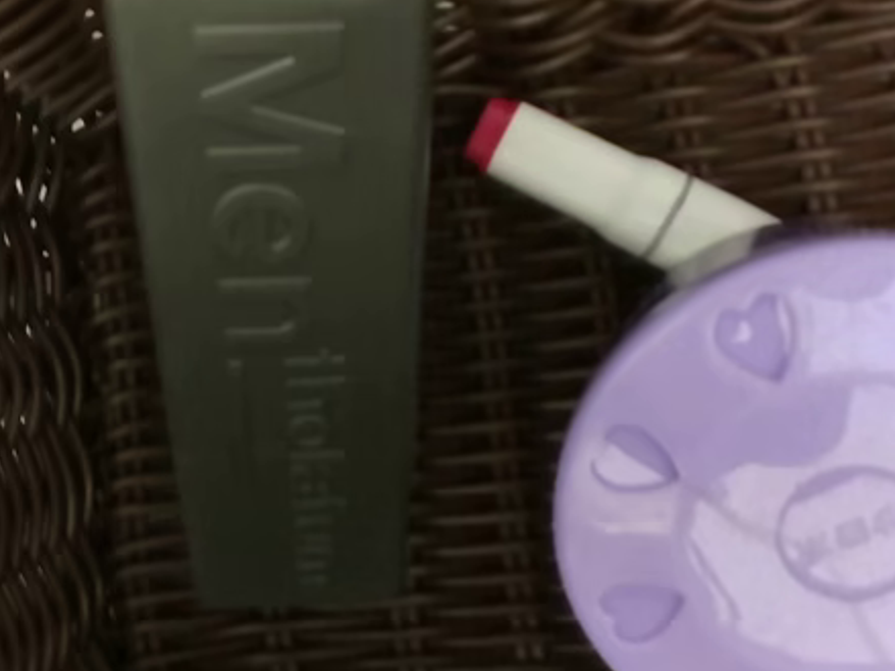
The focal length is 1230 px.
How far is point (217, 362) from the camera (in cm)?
16.4
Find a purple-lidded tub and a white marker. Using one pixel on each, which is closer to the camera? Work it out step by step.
Purple-lidded tub: pixel (743, 488), depth ≈ 16.7 cm
White marker: pixel (649, 207), depth ≈ 21.7 cm
Compare the depths: 16.7 < 21.7
Answer: purple-lidded tub
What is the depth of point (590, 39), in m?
0.228
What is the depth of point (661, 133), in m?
0.233
